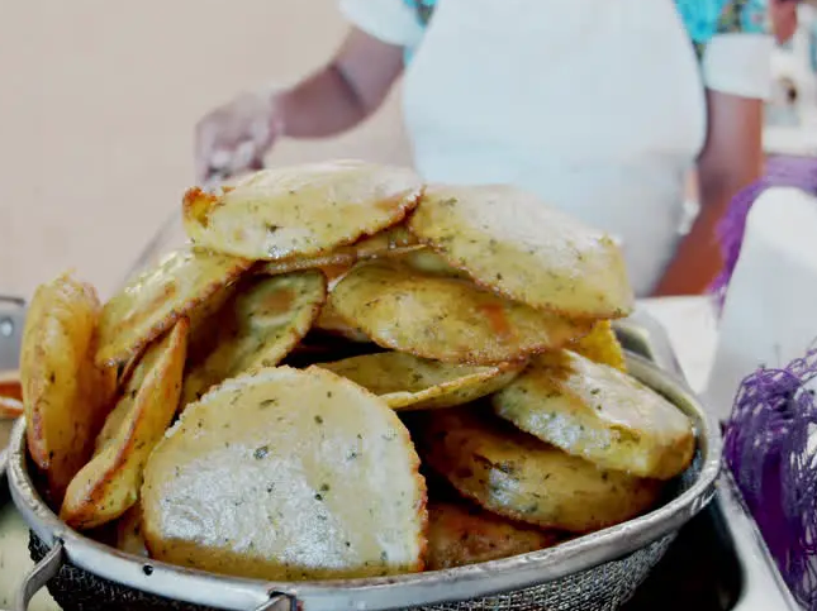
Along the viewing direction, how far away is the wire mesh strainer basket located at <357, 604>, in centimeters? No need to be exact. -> 36 cm.
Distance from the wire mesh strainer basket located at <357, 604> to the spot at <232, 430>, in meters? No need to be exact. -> 0.08 m.
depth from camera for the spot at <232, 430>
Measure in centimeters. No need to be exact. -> 40 cm.
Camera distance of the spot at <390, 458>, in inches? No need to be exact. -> 15 in.
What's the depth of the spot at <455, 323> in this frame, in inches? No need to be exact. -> 17 in.
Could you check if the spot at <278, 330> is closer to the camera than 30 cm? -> No.
